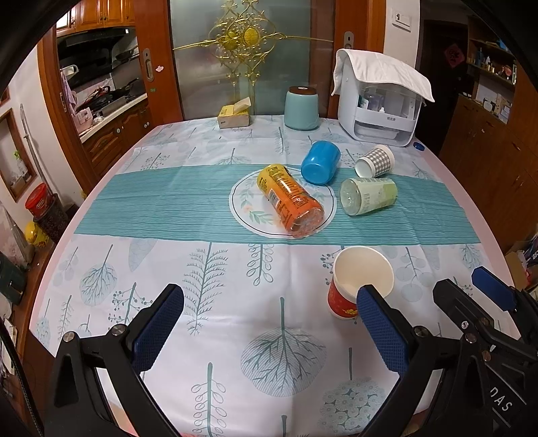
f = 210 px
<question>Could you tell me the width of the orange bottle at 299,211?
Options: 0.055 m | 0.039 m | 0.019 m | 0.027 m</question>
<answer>0.055 m</answer>
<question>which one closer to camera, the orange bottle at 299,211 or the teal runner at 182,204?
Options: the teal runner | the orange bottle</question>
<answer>the orange bottle</answer>
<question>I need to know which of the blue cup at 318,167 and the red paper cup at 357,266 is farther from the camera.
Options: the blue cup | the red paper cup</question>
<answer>the blue cup</answer>
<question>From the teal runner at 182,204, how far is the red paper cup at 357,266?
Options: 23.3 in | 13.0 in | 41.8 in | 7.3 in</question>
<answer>13.0 in</answer>
